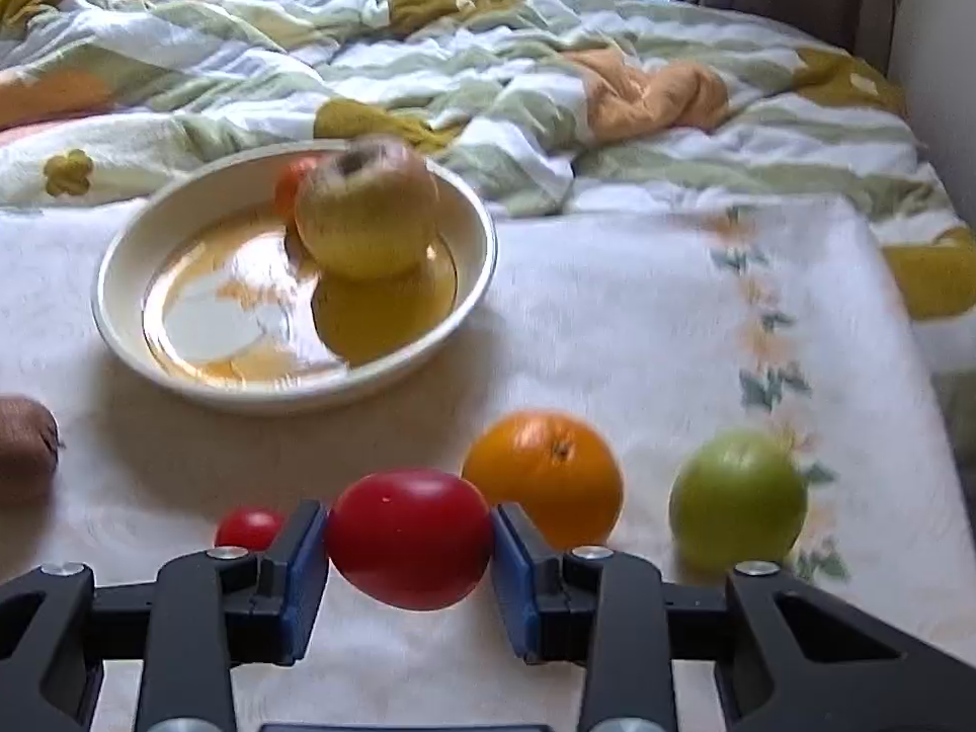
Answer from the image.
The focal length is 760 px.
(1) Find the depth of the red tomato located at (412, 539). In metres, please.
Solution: 0.127 metres, roughly.
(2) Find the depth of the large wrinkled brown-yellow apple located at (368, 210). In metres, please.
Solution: 0.336 metres, roughly.
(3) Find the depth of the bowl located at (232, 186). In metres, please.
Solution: 0.422 metres, roughly.
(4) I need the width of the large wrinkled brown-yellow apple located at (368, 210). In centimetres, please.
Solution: I'd say 6.5 centimetres.
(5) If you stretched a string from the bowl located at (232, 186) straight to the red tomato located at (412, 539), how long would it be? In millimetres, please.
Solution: Looks like 335 millimetres.
